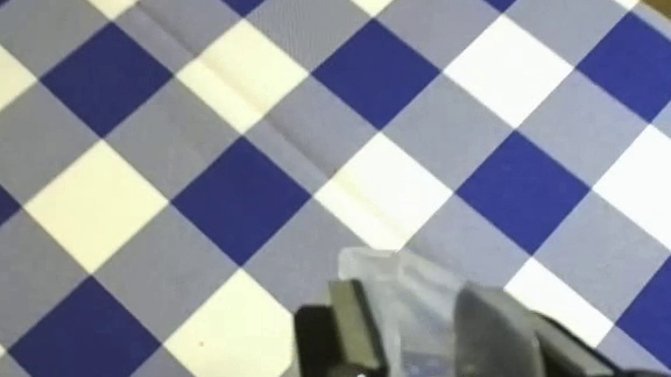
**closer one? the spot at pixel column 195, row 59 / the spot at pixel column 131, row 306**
the spot at pixel column 131, row 306

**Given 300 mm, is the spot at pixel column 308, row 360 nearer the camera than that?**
yep

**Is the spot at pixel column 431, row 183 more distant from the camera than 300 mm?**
yep

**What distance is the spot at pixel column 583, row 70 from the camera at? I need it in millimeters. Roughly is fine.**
405 mm

